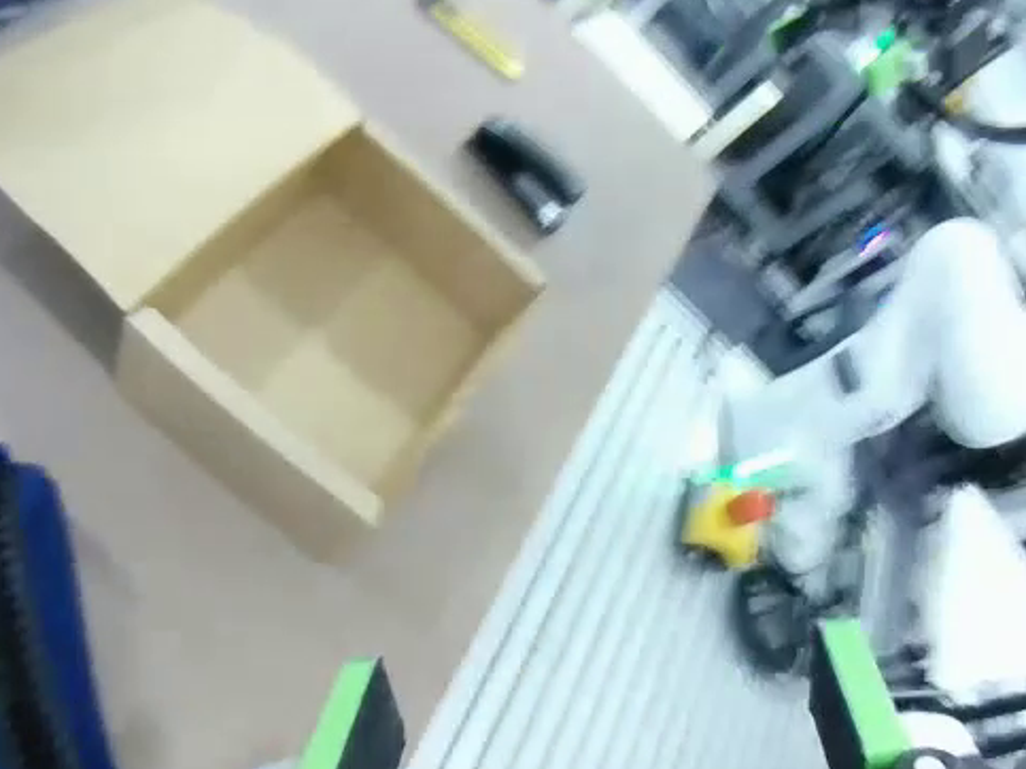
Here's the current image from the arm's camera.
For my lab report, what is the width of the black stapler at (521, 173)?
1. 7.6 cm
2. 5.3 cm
2. 5.3 cm
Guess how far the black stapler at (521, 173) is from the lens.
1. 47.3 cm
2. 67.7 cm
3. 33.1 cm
2. 67.7 cm
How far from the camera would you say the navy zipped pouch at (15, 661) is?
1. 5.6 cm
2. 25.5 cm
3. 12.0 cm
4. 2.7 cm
2. 25.5 cm
